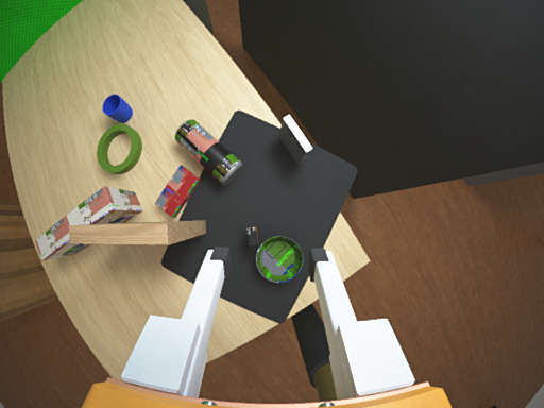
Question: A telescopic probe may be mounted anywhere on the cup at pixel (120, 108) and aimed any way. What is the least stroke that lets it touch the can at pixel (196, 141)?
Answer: 13.6 cm

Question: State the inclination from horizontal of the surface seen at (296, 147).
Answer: 89 degrees

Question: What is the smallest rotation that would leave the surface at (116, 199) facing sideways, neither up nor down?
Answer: 0 degrees

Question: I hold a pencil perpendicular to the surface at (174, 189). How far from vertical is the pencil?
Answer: 0 degrees

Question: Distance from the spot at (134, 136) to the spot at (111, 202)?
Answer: 16.3 cm

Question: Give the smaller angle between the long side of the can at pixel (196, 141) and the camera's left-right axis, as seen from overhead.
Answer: 43 degrees

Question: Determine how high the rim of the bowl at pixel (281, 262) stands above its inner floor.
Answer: 2.6 cm

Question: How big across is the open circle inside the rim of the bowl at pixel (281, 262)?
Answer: 8.0 cm

